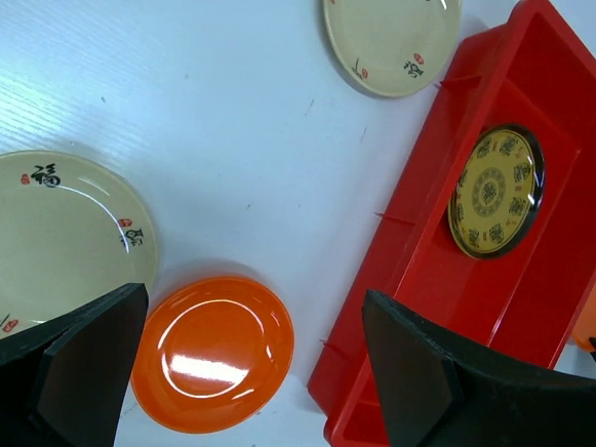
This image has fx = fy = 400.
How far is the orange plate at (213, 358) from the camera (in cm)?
37.3
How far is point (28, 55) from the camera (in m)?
0.265
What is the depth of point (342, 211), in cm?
39.6
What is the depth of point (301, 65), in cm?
34.4
